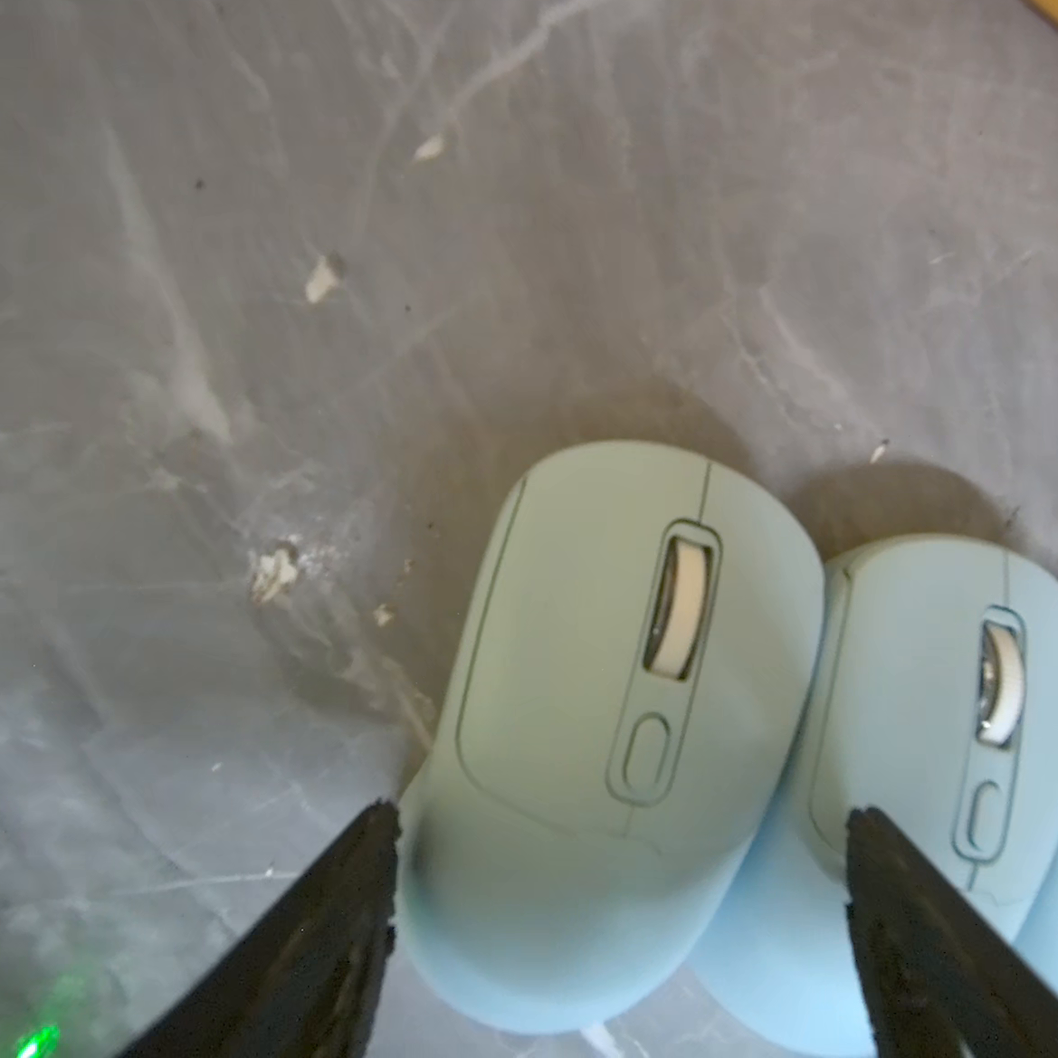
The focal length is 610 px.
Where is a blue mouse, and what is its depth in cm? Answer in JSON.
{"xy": [954, 686], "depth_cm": 10.2}
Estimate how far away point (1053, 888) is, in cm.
11.2
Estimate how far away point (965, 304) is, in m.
0.114
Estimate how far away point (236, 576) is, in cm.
10.6
